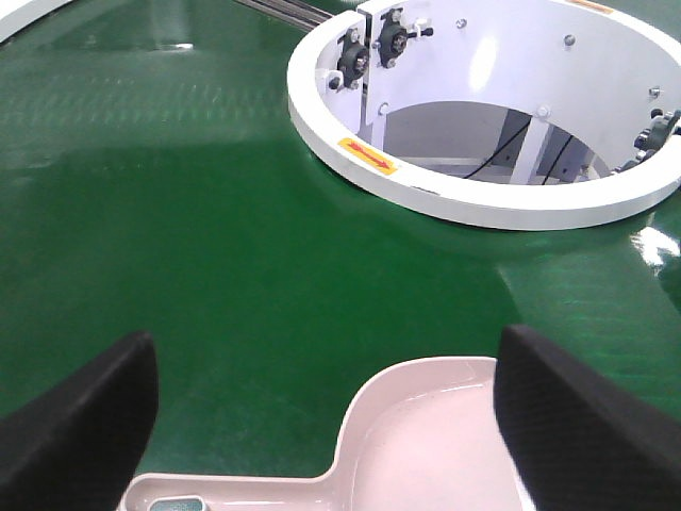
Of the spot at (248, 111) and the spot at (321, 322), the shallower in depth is the spot at (321, 322).
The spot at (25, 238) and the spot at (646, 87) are eighty-nine centimetres apart.
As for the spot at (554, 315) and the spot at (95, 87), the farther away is the spot at (95, 87).
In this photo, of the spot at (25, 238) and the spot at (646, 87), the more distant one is the spot at (646, 87).
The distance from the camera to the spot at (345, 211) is fifty-nine centimetres.
